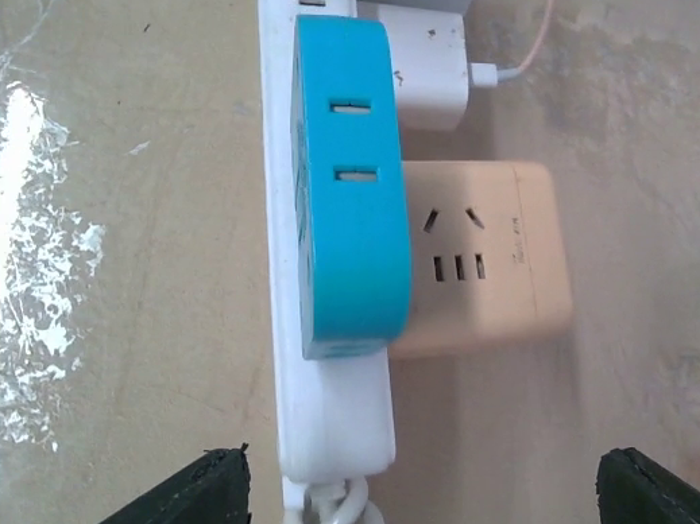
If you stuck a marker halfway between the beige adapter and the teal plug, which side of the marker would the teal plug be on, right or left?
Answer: Left
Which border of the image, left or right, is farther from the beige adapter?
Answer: Left
